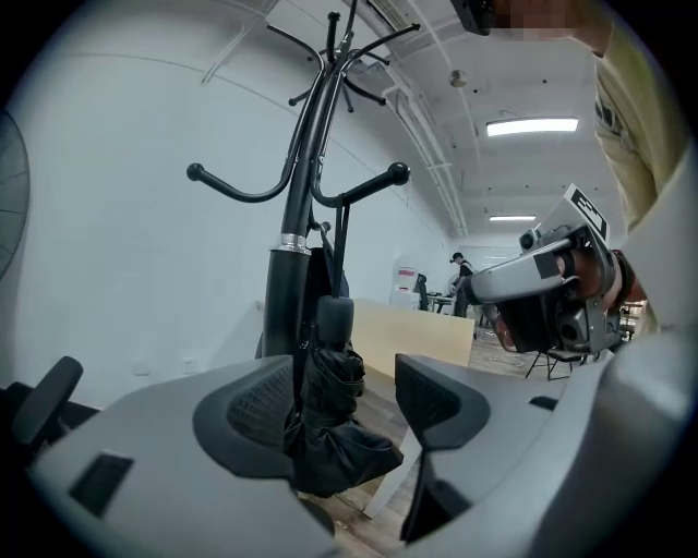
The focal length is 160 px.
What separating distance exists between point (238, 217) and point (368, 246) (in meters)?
1.336

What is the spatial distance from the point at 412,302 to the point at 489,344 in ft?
8.801

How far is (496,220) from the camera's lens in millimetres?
4142

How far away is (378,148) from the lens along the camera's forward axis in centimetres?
188.0

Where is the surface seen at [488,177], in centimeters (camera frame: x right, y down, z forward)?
(354.8, -256.9, 310.5)

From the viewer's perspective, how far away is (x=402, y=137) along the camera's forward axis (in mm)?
2164

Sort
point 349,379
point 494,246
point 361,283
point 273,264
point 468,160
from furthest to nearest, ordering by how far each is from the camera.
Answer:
point 494,246, point 468,160, point 361,283, point 273,264, point 349,379

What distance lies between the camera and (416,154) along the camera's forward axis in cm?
245.0

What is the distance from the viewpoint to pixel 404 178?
13.5 cm

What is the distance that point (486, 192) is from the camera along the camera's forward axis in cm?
356.6

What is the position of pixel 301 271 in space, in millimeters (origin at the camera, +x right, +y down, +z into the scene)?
(-57, -6, 191)

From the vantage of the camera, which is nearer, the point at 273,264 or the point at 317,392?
the point at 317,392

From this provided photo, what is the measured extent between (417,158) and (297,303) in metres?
3.518

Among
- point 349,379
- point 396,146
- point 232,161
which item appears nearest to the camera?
point 349,379

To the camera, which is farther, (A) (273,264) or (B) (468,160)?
(B) (468,160)

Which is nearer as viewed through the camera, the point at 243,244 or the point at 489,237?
the point at 243,244

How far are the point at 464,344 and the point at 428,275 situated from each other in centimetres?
334.3

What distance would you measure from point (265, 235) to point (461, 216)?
4911mm

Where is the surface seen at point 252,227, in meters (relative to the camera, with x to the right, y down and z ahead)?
(-0.591, -0.305, 0.902)

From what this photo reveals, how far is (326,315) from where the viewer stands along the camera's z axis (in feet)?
0.513

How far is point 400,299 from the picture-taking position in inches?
85.84

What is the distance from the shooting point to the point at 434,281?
13.207 ft

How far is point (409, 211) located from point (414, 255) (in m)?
0.798
